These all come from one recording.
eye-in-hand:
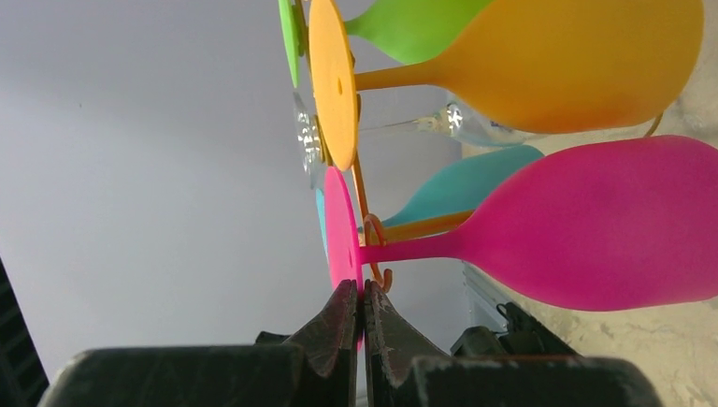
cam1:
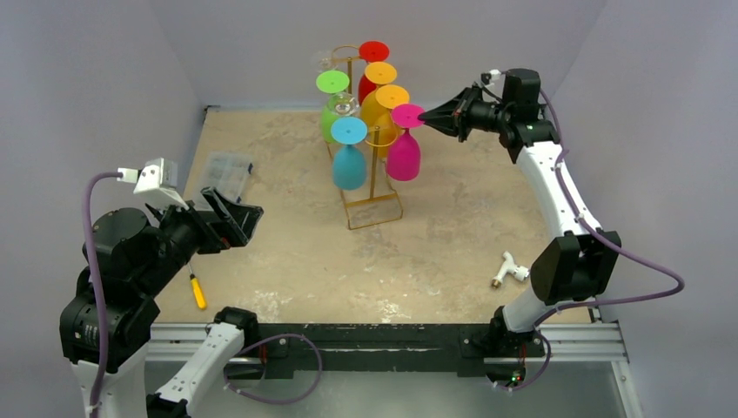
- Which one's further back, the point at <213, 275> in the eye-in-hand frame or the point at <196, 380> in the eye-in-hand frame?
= point at <213, 275> in the eye-in-hand frame
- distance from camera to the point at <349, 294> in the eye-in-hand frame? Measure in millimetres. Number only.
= 121
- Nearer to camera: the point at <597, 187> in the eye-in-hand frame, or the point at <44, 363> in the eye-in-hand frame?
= point at <597, 187> in the eye-in-hand frame
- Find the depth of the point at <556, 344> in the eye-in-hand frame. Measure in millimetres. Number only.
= 611
